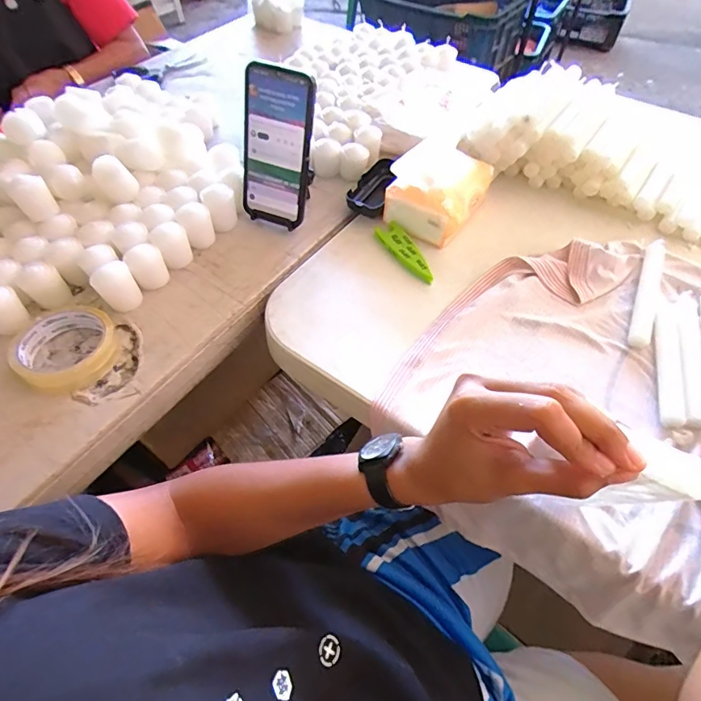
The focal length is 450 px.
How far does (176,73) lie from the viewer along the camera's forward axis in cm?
86.0

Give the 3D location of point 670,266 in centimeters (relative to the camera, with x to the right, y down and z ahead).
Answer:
(37.2, -9.8, 52.1)

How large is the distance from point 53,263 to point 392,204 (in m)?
0.385

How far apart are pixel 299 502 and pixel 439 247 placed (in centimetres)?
36.4

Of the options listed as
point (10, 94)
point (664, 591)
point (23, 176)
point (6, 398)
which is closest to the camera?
point (664, 591)

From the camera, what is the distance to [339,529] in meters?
0.501

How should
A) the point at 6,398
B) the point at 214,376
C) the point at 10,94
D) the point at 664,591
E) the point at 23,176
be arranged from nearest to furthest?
the point at 664,591, the point at 6,398, the point at 23,176, the point at 214,376, the point at 10,94

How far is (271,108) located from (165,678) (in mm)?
498

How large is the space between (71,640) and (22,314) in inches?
14.96

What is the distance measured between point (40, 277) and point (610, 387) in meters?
0.599

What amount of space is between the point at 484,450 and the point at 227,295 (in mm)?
357

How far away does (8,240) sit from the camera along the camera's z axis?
1.636 feet

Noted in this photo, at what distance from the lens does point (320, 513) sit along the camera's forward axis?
1.086 feet

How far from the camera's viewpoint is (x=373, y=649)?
31.4 cm

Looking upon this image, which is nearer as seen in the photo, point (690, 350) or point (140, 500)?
point (140, 500)

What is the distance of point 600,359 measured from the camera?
45.8cm

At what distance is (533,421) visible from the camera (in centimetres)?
21.6

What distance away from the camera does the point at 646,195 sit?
57.2 cm

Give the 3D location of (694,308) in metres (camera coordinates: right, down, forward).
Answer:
(0.375, -0.046, 0.488)

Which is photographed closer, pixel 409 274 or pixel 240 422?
pixel 409 274

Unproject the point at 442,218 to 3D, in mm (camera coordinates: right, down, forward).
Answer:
(108, -155, 526)

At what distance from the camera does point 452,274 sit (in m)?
0.527
